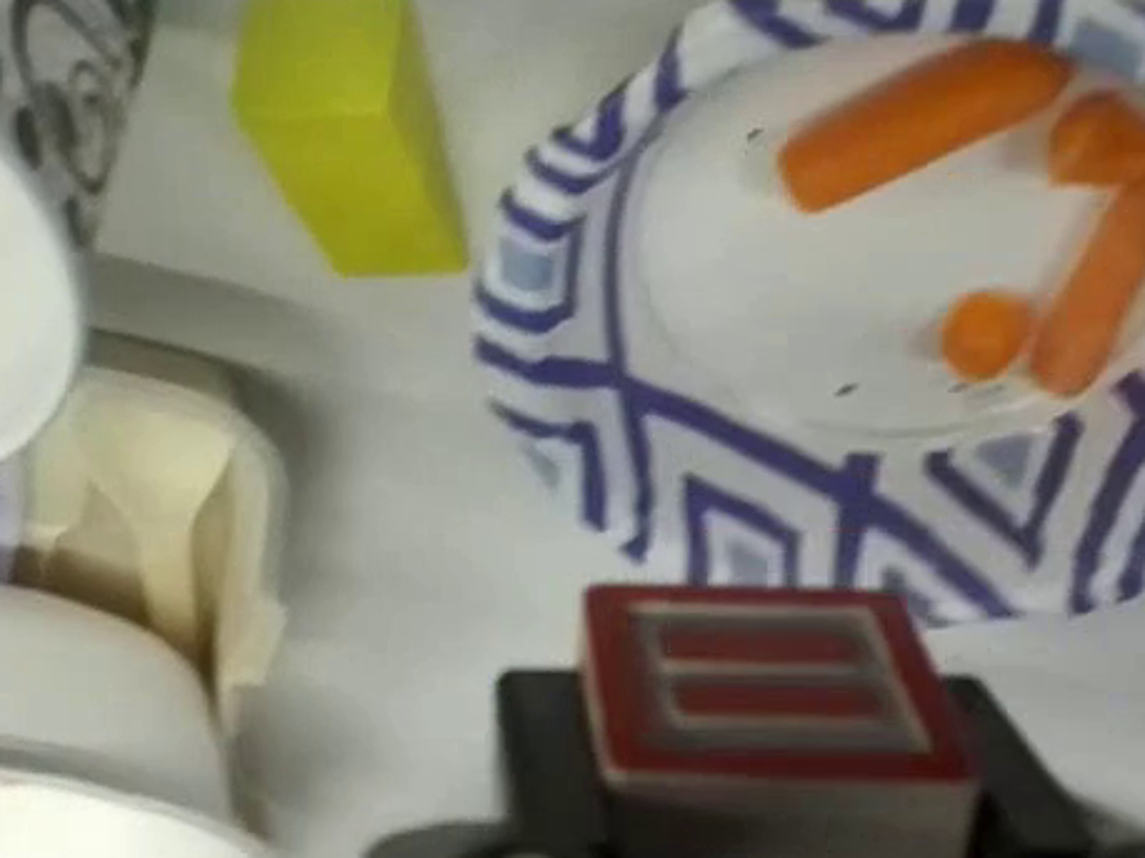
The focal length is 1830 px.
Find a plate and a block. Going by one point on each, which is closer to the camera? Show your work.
Plate: at (748, 426), depth ≈ 37.8 cm
Block: at (338, 113), depth ≈ 32.0 cm
Comparison: 32.0 < 37.8
Closer to the camera: block
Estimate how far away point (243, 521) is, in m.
0.41
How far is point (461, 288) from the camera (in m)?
0.37
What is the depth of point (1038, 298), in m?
0.35
